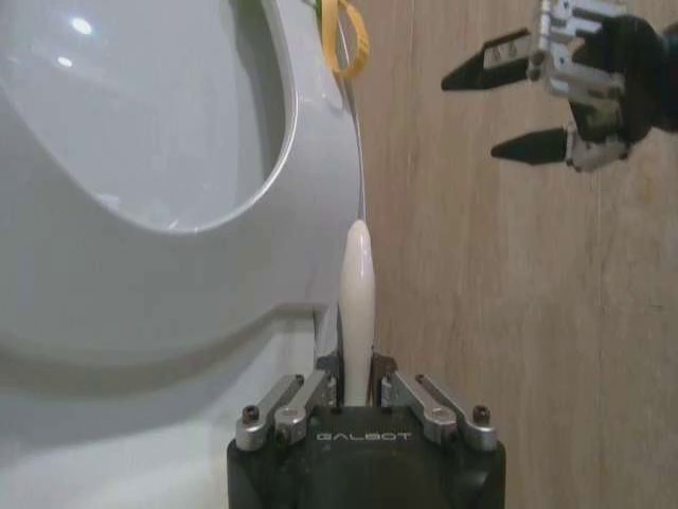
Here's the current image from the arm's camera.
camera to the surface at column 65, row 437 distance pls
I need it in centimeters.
~20.9 cm

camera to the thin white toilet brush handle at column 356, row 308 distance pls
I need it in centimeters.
~17.5 cm

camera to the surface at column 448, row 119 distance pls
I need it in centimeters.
~60.6 cm

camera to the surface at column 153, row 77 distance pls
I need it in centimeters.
~28.8 cm

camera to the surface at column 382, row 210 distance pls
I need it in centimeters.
~67.3 cm

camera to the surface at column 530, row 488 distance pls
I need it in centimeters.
~48.1 cm

